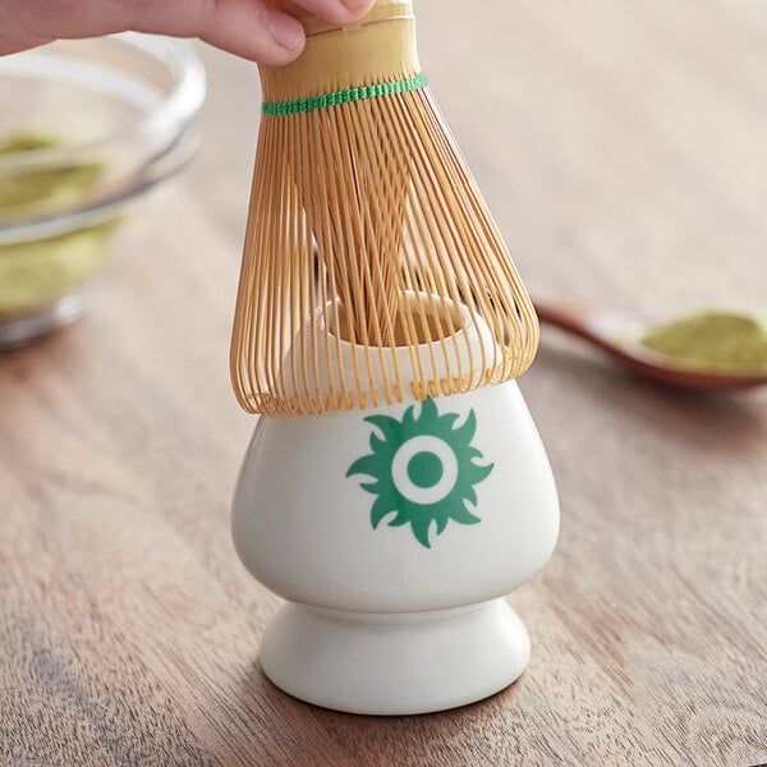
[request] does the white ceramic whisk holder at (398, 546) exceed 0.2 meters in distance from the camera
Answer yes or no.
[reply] yes
